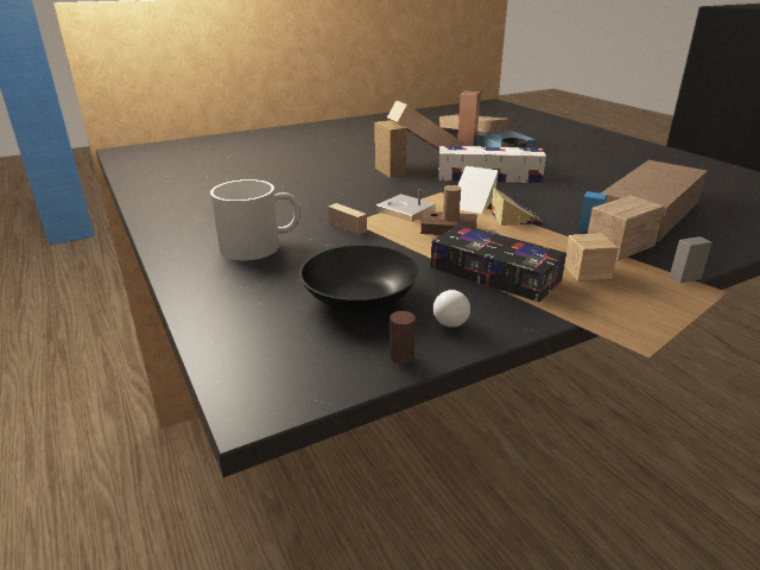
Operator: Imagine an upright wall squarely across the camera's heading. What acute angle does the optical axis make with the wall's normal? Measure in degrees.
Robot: 29°
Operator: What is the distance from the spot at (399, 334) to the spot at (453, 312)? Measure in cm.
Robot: 8.4 centimetres
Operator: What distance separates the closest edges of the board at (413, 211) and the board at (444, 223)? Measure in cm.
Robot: 1.3 centimetres
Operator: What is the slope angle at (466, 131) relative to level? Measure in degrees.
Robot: 90°
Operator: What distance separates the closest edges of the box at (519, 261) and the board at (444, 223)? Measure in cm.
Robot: 4.8 centimetres
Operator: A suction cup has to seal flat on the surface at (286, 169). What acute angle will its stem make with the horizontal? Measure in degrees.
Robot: 90°
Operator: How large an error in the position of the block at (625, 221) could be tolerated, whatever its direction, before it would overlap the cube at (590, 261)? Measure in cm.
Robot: 3.1 centimetres
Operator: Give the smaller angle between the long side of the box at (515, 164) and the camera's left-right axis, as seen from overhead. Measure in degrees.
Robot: 6°
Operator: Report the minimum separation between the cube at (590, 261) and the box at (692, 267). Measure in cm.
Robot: 8.1 centimetres
